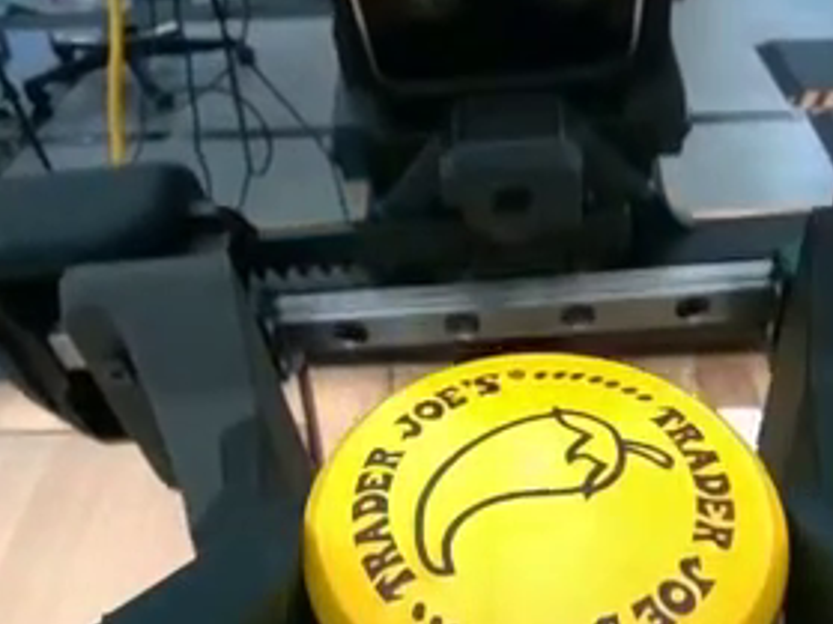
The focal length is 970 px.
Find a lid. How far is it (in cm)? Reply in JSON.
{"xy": [550, 520], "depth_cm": 9.2}
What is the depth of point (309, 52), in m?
3.00
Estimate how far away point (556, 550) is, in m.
0.09
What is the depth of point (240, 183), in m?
2.38
